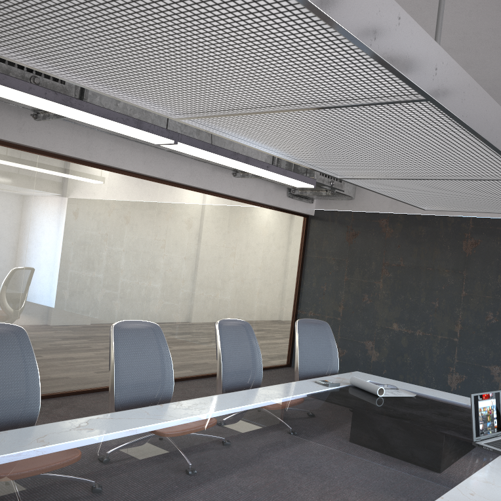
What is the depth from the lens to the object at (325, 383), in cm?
447.7
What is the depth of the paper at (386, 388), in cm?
449.6
